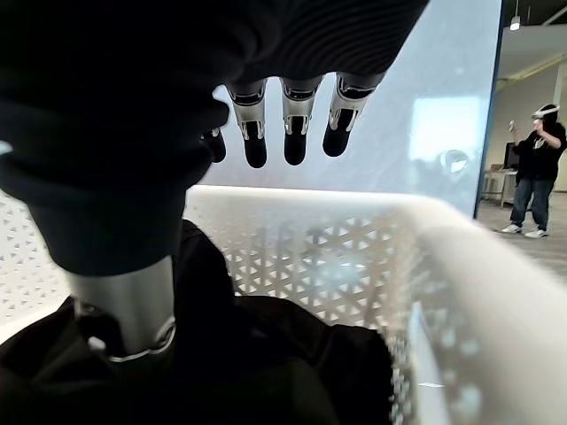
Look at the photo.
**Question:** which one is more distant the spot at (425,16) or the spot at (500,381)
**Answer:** The spot at (425,16).

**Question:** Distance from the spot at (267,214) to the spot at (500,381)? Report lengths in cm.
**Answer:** 19.6 centimetres.

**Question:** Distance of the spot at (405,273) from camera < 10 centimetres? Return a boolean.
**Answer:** False

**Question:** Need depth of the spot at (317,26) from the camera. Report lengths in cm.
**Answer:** 6.8 centimetres.

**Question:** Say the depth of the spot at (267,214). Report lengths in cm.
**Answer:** 24.8 centimetres.

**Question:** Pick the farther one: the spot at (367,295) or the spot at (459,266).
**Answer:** The spot at (367,295).

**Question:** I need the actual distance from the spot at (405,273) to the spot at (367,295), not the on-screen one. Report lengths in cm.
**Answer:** 6.9 centimetres.

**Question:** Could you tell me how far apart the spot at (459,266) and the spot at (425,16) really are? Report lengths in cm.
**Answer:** 42.0 centimetres.

